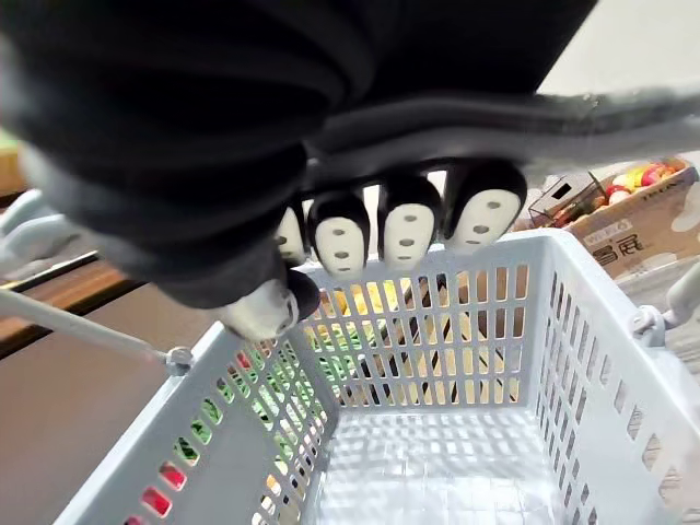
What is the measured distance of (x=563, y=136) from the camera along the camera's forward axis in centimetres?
7.1

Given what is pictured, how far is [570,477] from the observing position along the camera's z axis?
235 millimetres

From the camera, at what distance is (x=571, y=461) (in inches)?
9.23

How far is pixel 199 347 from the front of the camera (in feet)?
0.768

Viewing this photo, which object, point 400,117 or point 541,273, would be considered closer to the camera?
point 400,117

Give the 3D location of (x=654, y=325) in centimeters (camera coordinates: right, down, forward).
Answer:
(12.8, 2.0, 13.4)

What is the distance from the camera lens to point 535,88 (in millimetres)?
67

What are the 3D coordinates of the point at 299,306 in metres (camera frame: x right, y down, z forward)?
(-0.014, 0.010, 0.109)

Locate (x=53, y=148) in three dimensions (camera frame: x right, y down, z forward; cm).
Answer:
(-4.0, -1.8, 4.5)

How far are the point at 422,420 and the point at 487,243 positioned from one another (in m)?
0.310

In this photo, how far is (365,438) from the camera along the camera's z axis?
358mm

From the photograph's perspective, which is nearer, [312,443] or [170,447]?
[170,447]

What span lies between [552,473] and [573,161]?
300 mm

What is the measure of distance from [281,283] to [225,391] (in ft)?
0.617

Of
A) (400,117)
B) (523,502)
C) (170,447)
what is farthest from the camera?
(523,502)

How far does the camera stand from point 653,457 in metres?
0.123

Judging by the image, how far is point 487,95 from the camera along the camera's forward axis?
67 millimetres

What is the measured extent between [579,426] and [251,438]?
0.232 metres

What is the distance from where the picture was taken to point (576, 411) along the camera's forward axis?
0.218 m

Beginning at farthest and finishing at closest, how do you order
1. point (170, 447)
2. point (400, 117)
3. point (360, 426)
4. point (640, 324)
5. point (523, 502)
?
point (360, 426) → point (523, 502) → point (170, 447) → point (640, 324) → point (400, 117)

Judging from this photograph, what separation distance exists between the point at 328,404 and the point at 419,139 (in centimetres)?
35.6

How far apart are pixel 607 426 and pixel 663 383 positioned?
0.068 meters

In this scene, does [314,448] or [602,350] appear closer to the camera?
[602,350]
